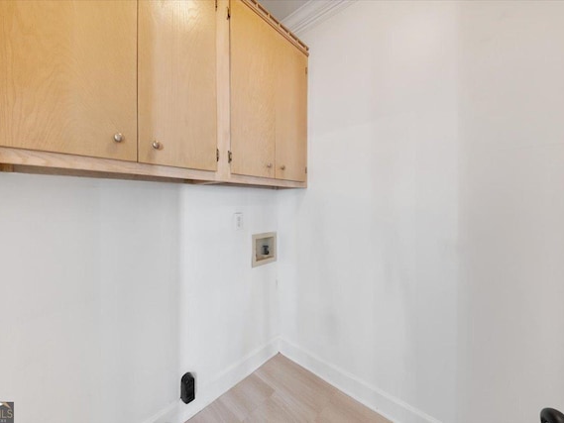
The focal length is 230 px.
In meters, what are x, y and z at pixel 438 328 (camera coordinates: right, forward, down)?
(0.73, 1.13, 0.55)

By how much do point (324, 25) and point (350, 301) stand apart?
1778 mm

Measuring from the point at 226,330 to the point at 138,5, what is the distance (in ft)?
5.28

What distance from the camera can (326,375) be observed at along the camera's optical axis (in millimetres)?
1517

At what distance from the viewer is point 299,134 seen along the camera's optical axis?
1547 millimetres

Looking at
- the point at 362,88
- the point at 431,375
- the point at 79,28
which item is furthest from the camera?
the point at 362,88

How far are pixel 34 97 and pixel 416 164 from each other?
1470 millimetres

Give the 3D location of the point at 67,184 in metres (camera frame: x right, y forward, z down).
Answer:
(-0.83, 0.83, -0.10)

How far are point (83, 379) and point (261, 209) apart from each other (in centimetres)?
124

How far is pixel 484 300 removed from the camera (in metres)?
1.03

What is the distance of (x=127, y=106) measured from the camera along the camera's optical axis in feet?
2.43

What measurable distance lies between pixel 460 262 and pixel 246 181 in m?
1.06

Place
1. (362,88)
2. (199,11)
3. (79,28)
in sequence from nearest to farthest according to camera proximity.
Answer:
(79,28), (199,11), (362,88)

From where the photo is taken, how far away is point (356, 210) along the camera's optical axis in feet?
4.60

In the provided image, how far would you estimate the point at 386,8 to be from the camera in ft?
4.18

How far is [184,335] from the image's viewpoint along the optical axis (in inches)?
47.9

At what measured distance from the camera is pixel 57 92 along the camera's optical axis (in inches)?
23.9

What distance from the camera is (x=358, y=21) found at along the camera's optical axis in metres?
1.38

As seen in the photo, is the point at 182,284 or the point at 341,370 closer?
the point at 182,284

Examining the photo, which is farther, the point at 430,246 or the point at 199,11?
the point at 430,246

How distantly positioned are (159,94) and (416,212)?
126 cm

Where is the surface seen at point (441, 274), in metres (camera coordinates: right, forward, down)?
(0.74, 1.12, 0.30)

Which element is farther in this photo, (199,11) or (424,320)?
(424,320)
